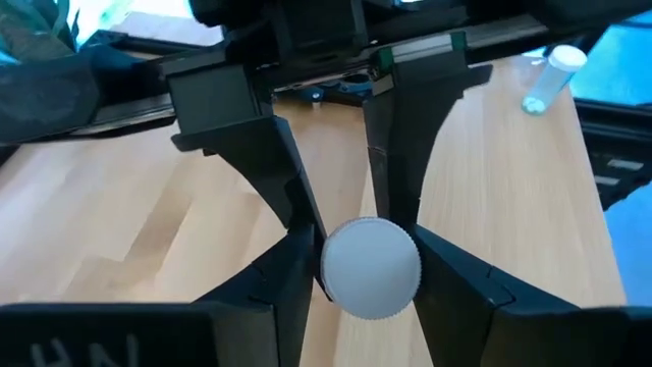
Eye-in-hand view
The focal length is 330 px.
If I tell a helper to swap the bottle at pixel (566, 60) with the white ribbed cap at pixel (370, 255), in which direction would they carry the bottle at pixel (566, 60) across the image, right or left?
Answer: Left.
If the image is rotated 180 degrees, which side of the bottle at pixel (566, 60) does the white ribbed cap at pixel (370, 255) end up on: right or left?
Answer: Right.
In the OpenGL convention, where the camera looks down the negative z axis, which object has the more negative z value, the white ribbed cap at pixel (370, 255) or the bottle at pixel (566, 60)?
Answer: The bottle.
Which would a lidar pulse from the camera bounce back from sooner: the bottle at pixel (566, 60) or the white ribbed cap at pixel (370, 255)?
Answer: The white ribbed cap.
